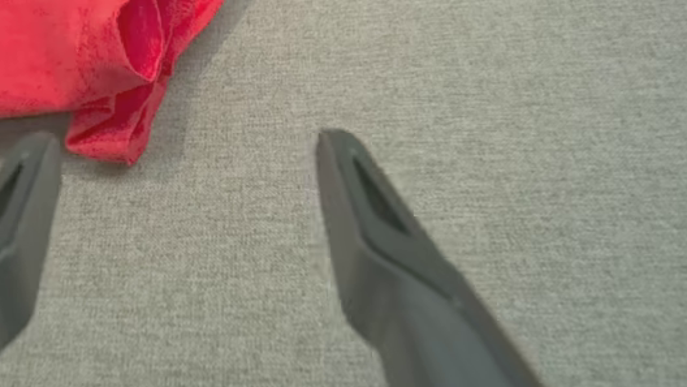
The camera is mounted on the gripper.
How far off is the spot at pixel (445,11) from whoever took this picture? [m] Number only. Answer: 0.262
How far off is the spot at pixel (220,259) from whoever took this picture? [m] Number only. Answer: 0.193
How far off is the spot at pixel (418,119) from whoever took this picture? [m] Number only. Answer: 0.226
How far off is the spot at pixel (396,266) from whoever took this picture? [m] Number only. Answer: 0.087
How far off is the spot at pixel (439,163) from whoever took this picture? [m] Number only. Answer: 0.216
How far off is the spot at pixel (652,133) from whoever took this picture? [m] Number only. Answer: 0.226
